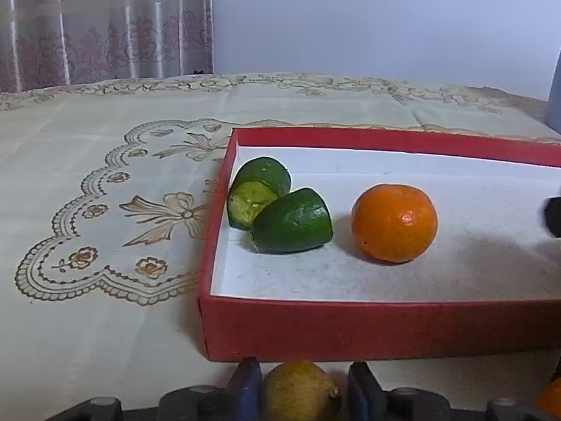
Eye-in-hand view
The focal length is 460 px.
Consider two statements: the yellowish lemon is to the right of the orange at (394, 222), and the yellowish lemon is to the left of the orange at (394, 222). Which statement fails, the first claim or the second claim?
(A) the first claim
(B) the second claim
(A)

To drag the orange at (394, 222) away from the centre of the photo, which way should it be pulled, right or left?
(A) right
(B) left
(A)

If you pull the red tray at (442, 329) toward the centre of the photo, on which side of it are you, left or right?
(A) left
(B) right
(A)

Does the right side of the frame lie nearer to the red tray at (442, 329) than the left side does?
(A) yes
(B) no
(A)

